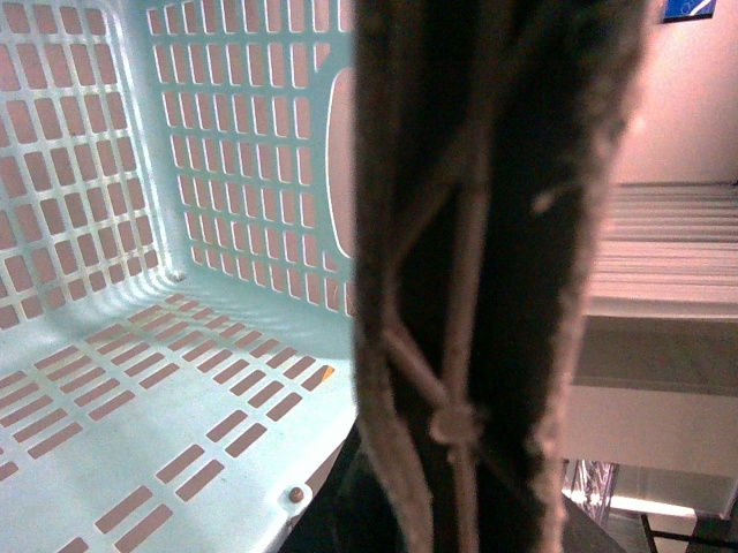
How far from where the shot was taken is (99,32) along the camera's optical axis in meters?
0.274

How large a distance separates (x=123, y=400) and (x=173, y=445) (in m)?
0.049

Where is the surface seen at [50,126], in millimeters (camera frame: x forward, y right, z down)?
(266, -186, -92)

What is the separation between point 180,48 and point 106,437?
22.9 cm

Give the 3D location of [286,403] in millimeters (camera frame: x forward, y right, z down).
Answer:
(251, -45, 66)

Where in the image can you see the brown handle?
[484, 264]

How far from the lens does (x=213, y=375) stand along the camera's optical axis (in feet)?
0.893

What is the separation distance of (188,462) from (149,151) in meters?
0.212

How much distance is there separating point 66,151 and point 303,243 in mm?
153

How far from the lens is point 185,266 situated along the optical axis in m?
0.354

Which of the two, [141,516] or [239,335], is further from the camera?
[239,335]

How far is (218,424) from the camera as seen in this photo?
0.784 feet

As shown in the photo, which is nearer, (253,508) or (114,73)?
(253,508)

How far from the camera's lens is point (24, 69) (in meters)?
0.250

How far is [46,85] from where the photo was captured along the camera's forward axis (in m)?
0.260

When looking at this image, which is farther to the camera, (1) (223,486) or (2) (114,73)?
(2) (114,73)

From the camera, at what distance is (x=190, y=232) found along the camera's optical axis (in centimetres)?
34.0

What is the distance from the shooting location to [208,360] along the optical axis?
0.282 meters
